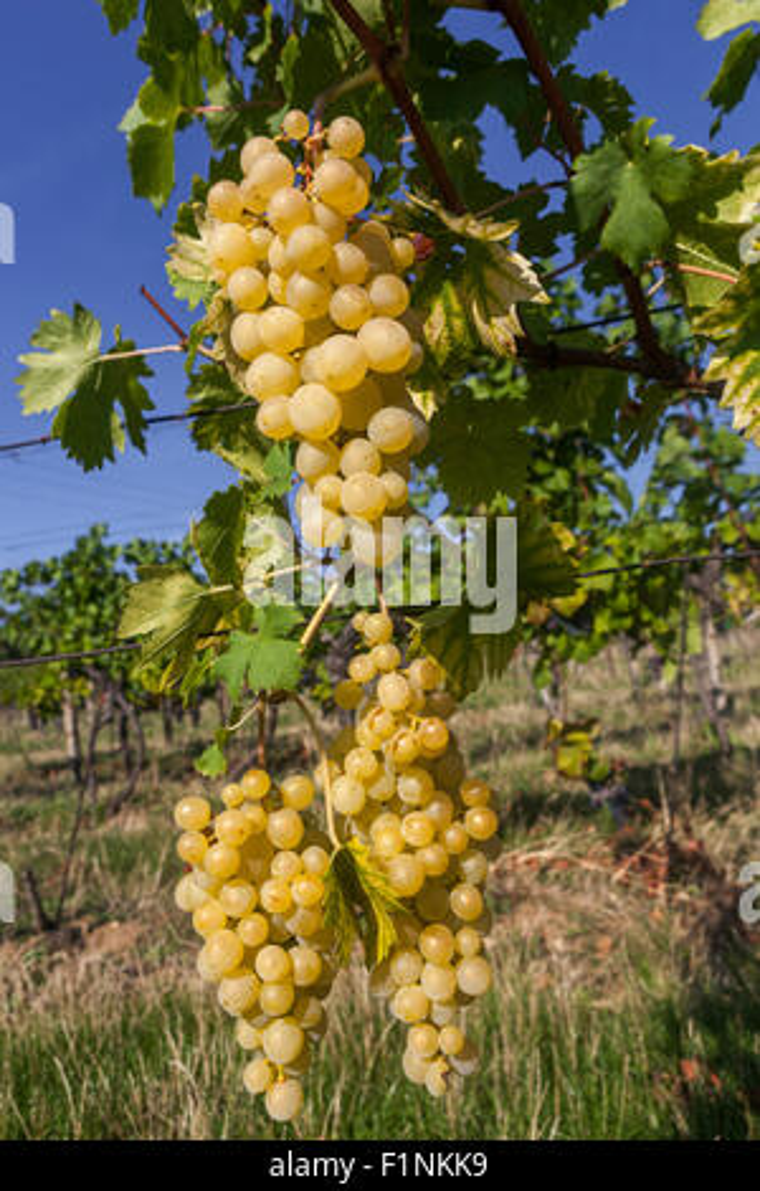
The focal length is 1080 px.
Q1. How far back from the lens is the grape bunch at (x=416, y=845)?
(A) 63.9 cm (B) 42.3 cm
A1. (B)

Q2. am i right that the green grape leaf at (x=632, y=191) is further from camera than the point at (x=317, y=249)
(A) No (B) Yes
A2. (B)

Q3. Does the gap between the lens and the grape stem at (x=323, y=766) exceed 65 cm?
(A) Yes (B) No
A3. (B)

